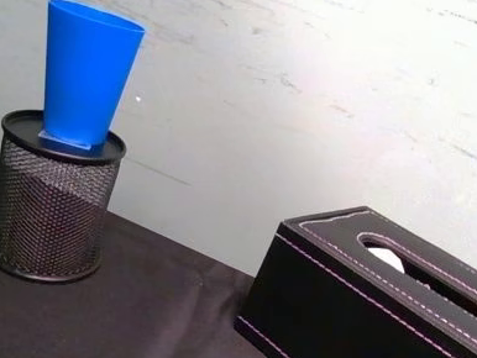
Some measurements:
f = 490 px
Looking at the picture, what's the actual width of the blue cup at (90, 43) (inches)? A rough figure will do. ~2 inches
The blue cup at (90, 43) — real length (inches)? A rough figure will do. ~4 inches
Tell me the distance from the viewpoint to the blue cup at (90, 43). Give it in inches. A rough figure will do. ~12 inches
